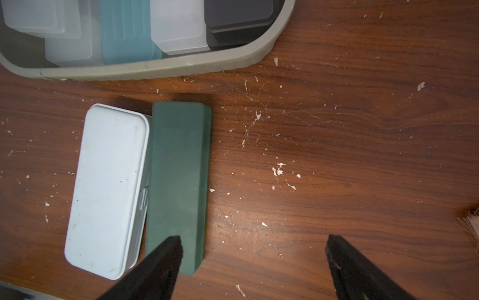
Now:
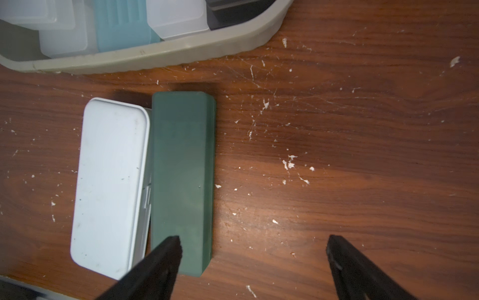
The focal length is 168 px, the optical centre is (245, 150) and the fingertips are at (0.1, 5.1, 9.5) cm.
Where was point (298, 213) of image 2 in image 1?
[285, 216]
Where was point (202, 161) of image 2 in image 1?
[198, 166]
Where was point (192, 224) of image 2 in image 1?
[187, 226]
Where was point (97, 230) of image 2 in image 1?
[93, 231]
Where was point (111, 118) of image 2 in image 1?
[112, 123]
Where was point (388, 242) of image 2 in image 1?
[365, 244]
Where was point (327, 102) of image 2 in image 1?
[313, 116]
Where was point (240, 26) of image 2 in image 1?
[237, 49]
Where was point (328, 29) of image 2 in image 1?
[315, 52]
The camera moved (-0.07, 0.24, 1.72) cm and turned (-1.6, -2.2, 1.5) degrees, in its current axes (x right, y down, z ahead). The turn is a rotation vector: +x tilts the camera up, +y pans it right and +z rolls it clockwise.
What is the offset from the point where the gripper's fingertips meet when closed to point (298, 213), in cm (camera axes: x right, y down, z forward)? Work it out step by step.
Match in image 1: (285, 216)
Lens distortion: small
Without the rotation = (285, 216) rotated by (1.6, 2.2, -1.5) degrees = (293, 210)
Shift in x = 293 - 298 = -5 px, too small to triangulate
Depth by eye: about 19.7 cm
Right of the camera: about 6.2 cm
Down from the camera: about 6.8 cm
From the fingertips = (right, down, depth) - fingertips = (6.2, 6.8, 19.7) - (0.1, 5.1, 9.5) = (6.1, 1.7, 10.2) cm
Would closing now pinch that exact spot? no
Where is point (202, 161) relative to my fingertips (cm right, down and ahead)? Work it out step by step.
Match in image 1: (198, 166)
Lens distortion: small
Without the rotation = (198, 166) rotated by (1.6, 2.2, -1.5) degrees = (205, 162)
Shift in x = 205 - 202 = 3 px, too small to triangulate
Depth by eye: about 18.7 cm
Right of the camera = (x - centre x) * depth / focal length = (202 - 245) * 18.7 / 168 = -4.8 cm
Down from the camera = (y - centre y) * depth / focal length = (161 - 150) * 18.7 / 168 = 1.2 cm
From the fingertips = (right, down, depth) - fingertips = (-4.8, 1.2, 18.7) - (0.1, 5.1, 9.5) = (-4.9, -3.9, 9.2) cm
Would closing now pinch that exact spot? no
